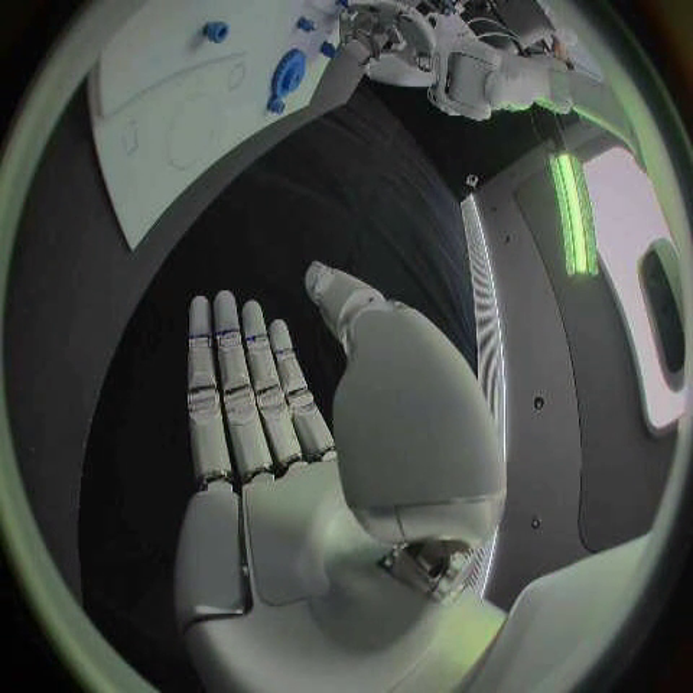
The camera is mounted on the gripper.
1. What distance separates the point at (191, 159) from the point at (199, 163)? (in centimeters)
I'd say 1.9 centimetres.
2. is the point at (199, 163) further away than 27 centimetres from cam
Nope
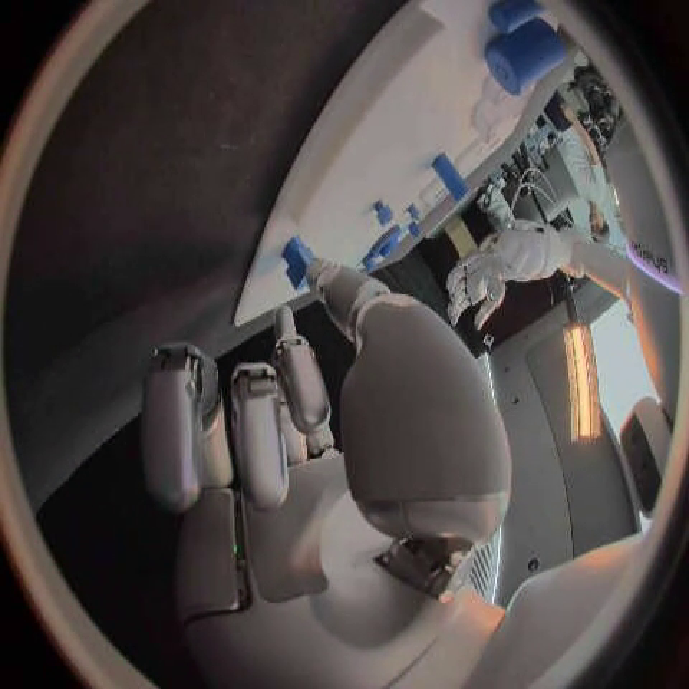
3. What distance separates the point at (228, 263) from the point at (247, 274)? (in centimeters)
I'd say 2.6 centimetres.
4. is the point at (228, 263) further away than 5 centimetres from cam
Yep
